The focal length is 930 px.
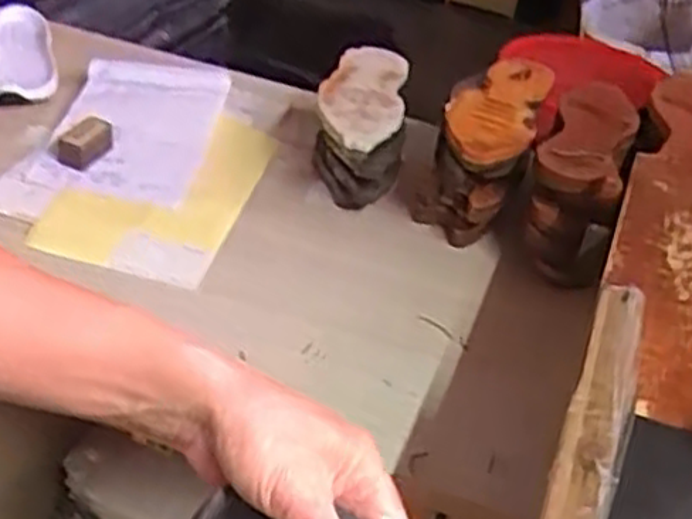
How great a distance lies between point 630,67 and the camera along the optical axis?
2204 millimetres

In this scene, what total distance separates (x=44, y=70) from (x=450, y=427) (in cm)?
79.7

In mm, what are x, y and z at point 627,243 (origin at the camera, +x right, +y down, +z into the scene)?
(250, -14, 819)

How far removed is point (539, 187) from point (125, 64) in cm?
64.7

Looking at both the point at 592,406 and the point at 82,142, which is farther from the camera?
the point at 82,142

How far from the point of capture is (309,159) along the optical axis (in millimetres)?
1232

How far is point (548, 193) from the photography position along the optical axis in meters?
1.05

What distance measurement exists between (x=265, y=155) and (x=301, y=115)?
142 mm

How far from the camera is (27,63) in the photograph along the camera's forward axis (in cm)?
133.7

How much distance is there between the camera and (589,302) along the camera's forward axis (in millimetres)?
1015

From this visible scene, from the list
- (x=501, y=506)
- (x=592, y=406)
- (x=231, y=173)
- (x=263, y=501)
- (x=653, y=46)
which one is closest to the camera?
(x=263, y=501)

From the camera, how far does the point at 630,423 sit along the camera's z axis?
629 mm

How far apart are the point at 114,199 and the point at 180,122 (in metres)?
0.17

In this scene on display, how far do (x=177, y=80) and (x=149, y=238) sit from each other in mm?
340

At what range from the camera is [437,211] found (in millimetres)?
1160

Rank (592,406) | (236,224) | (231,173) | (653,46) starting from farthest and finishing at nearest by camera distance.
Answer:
(653,46), (231,173), (236,224), (592,406)

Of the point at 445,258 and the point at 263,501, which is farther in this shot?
the point at 445,258

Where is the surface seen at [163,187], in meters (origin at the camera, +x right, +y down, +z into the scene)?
(-0.223, -0.088, 1.139)

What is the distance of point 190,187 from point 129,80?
27.3 centimetres

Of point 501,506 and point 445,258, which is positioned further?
point 445,258

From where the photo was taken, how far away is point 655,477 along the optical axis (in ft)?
1.93

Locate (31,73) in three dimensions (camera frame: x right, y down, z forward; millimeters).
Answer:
(-441, -262, 1309)

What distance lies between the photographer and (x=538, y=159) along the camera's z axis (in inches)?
41.16
